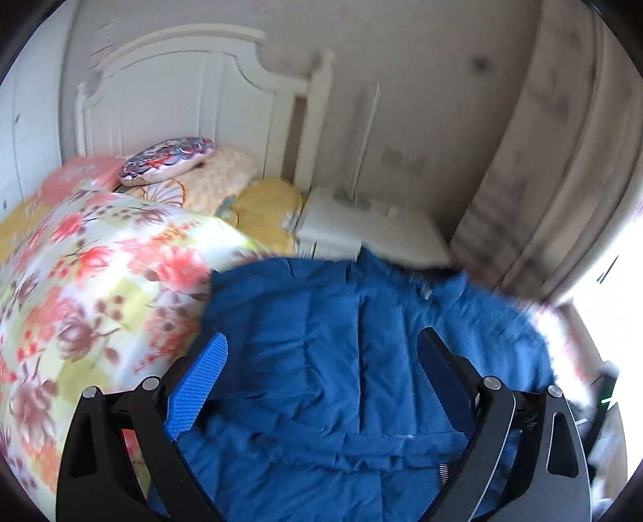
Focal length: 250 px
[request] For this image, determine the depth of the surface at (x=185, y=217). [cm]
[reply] 33.4 cm.
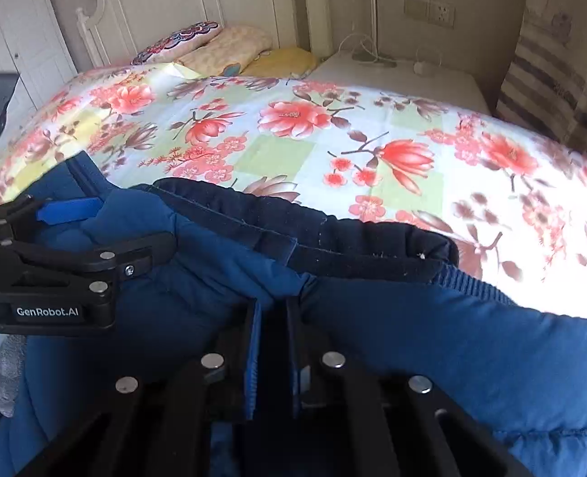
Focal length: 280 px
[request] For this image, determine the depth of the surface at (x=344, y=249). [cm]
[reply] 14.1 cm.
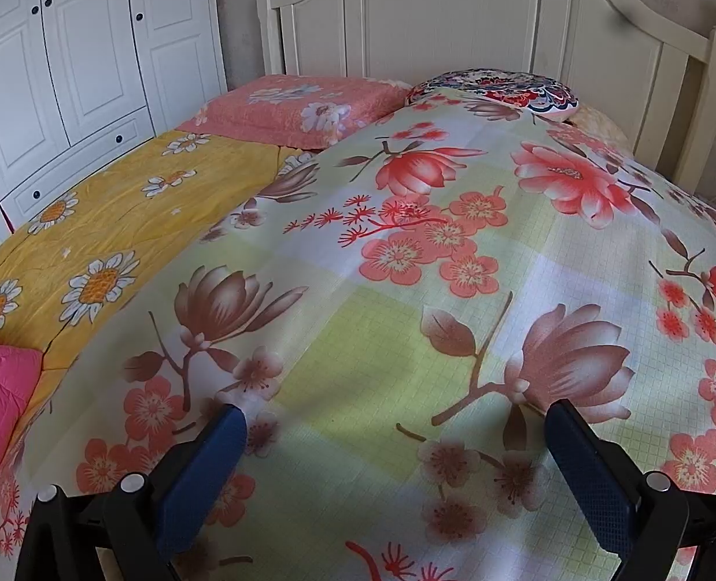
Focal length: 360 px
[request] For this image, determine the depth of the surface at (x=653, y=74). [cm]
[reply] 51.3 cm.
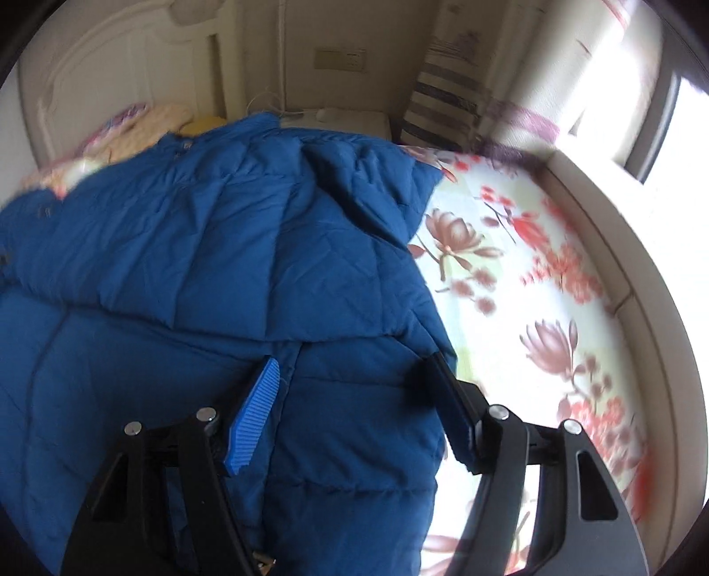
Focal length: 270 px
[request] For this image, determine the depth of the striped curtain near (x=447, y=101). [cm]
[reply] 51.2 cm.
